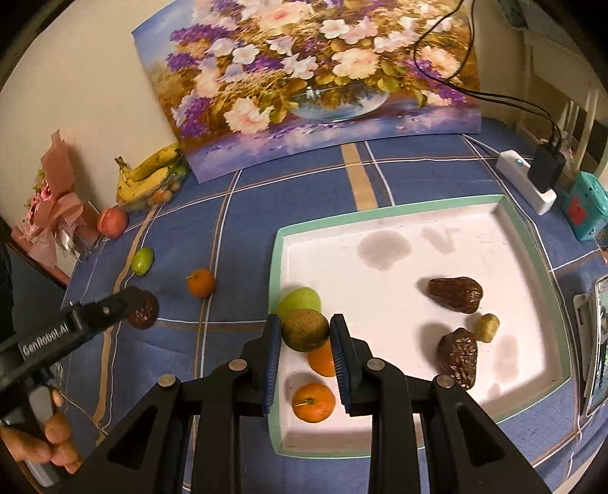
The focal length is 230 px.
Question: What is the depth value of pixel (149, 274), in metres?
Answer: Depth: 0.330 m.

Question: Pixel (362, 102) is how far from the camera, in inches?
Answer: Its depth is about 12.2 in.

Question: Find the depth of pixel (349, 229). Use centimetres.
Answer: The depth is 25.9 cm.

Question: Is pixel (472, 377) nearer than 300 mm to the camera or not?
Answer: yes

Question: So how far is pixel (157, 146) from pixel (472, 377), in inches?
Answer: It comes to 26.9 in.

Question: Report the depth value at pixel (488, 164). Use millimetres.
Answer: The camera is 268 mm from pixel (488, 164).

